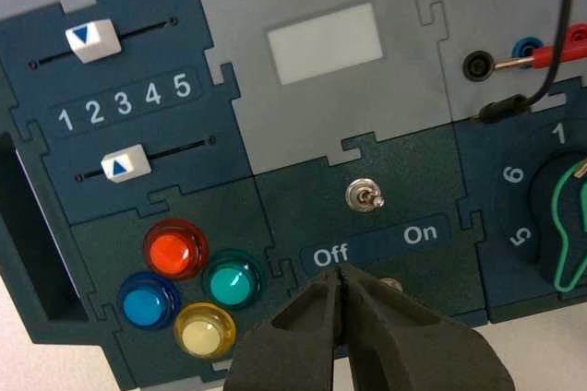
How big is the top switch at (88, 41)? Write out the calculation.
Real size ≈ 1.9 cm
Edge pixels: (71, 48), (115, 33)
Apparent size = √((115 − 71)² + (48 − 33)²) = 46 px
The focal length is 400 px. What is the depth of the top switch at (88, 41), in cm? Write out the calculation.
Depth = focal length × real size ÷ apparent size = 400 × 1.9 ÷ 46 = 16.5 cm
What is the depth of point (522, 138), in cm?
19.3
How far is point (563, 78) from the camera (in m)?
0.19
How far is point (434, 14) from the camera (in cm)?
18.1
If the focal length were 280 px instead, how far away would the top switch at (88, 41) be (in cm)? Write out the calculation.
Depth = focal length × real size ÷ apparent size = 280 × 1.9 ÷ 46 = 11.6 cm
